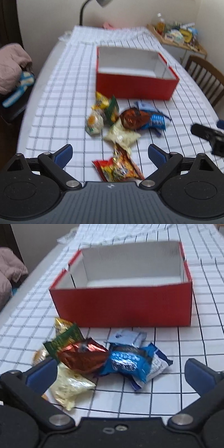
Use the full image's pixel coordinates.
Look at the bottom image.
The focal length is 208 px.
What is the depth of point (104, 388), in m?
0.33
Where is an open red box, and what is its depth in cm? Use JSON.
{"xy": [126, 303], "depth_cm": 39.0}
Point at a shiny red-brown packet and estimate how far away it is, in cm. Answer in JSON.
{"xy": [82, 354], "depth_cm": 30.9}
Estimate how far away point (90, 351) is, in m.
0.31
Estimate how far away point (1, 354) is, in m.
0.42
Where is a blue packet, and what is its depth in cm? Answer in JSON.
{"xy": [132, 361], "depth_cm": 30.7}
